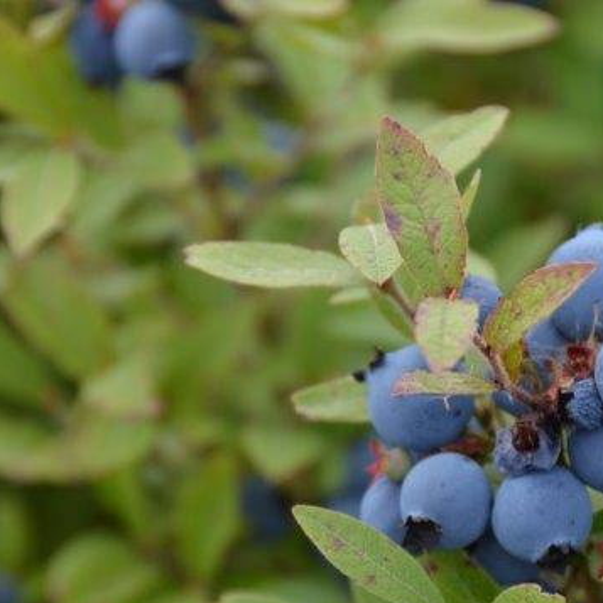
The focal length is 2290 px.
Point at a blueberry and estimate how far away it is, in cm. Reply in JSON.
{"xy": [600, 286], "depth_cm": 20.7}
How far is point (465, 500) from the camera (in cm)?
20.6
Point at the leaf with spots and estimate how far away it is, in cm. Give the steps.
Position in the image: (421, 211)
Edge pixels: (391, 119), (448, 296)
Apparent size = sqrt((448 - 391)^2 + (296 - 119)^2) = 186 px
Real size: about 1.7 cm
Depth = focal length * real size / apparent size = 2290 * 1.7 / 186 = 20.9 cm
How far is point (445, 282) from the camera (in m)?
0.205
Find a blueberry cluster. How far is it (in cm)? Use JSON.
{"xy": [549, 424], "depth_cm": 20.5}
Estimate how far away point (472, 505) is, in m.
0.206
